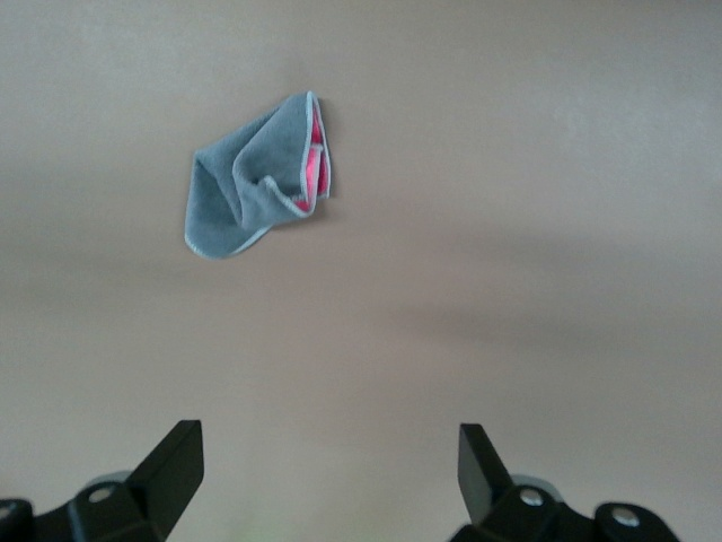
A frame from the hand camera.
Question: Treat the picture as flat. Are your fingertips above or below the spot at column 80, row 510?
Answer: above

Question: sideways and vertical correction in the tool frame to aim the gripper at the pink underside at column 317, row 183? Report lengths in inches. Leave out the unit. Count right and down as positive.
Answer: -1.3, -4.6

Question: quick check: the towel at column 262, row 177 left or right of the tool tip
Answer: left

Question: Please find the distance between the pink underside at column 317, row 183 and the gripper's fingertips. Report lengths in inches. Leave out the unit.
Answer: 12.9

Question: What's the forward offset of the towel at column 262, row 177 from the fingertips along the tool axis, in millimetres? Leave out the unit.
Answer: 273

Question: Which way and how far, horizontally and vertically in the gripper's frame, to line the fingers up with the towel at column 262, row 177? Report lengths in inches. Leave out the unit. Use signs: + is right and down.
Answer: -3.3, -4.7

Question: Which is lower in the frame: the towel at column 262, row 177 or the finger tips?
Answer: the finger tips

